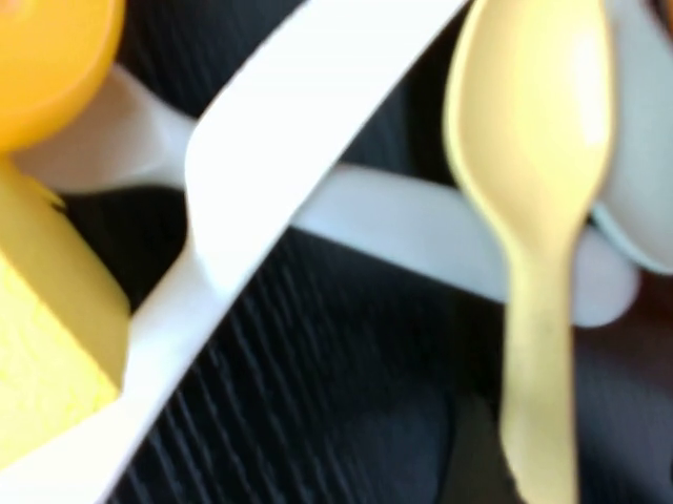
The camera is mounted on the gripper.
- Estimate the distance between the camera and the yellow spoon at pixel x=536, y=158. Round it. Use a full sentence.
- Measured from the camera, the yellow spoon at pixel x=536, y=158 is 13cm away.
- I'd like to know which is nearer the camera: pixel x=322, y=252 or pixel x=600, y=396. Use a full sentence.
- Of pixel x=322, y=252 and pixel x=600, y=396, the shallower in depth is pixel x=322, y=252.
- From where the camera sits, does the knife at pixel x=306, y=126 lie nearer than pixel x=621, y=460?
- Yes
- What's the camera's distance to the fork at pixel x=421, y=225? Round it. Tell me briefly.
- The depth of the fork at pixel x=421, y=225 is 13cm.
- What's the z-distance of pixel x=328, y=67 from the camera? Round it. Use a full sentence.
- The distance between the camera and pixel x=328, y=67 comes out to 12cm.
